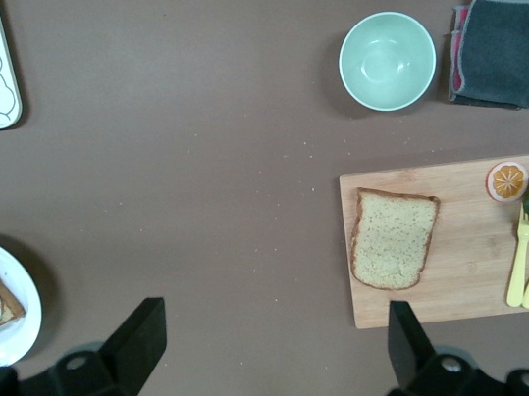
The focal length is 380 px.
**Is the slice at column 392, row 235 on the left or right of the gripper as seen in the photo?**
right

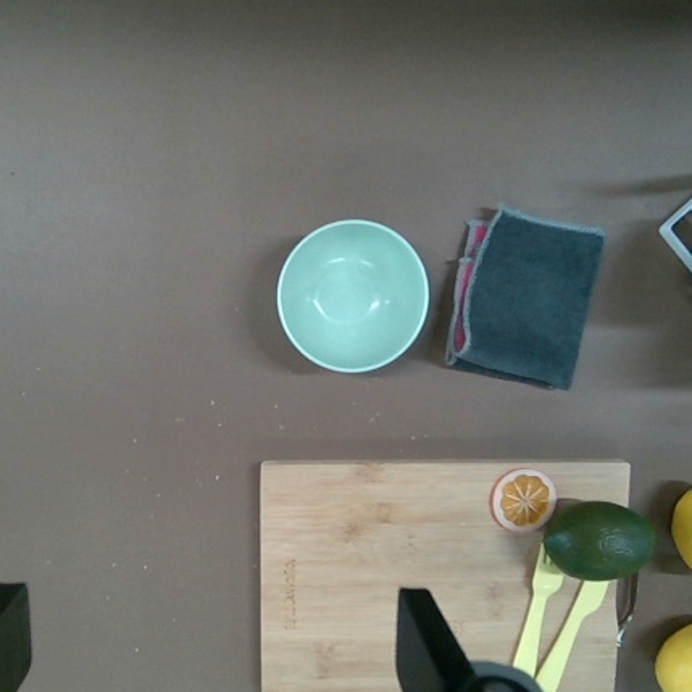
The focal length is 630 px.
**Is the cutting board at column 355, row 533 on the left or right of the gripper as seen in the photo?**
right

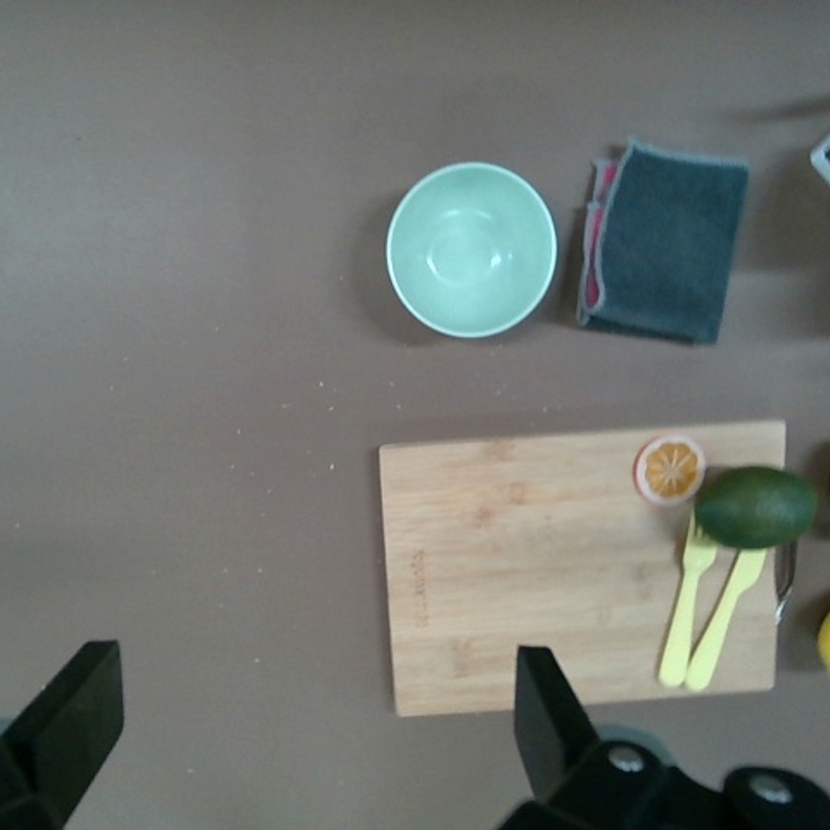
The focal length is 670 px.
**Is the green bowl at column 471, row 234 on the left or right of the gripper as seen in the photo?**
right

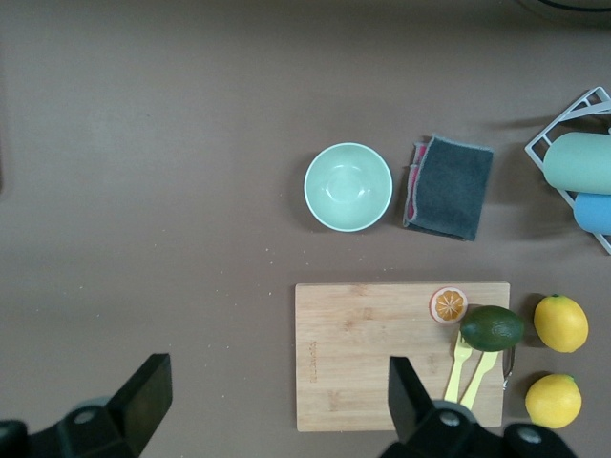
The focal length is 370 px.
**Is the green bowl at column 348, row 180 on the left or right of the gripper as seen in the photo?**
right

